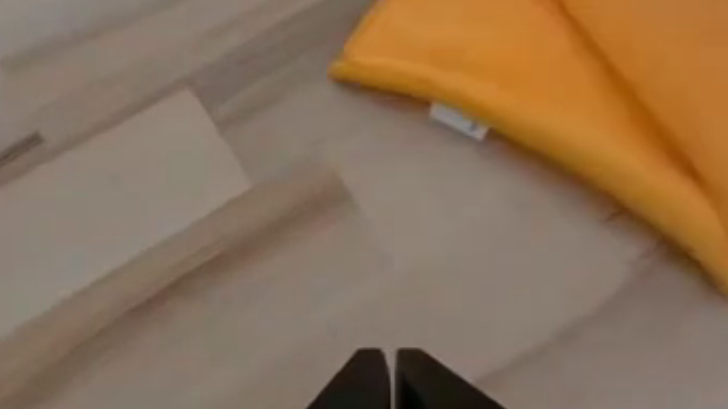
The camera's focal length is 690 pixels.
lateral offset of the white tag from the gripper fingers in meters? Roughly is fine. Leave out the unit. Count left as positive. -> -0.03
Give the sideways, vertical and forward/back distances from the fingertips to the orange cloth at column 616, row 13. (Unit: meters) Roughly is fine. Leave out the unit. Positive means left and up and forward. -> -0.09, 0.06, 0.15
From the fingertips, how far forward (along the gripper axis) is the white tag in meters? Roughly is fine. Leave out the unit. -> 0.14
